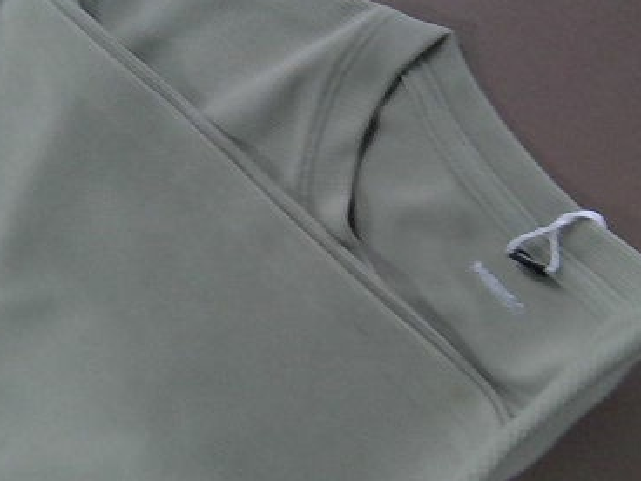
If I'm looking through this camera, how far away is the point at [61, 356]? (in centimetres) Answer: 37.7 centimetres.
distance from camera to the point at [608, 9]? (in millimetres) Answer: 305 millimetres.
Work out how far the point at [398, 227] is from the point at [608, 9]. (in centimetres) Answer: 11.2 centimetres.
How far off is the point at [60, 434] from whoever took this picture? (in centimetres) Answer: 37.8 centimetres.
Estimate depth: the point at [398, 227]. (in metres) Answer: 0.328 metres.
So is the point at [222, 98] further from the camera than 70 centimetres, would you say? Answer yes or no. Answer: No.
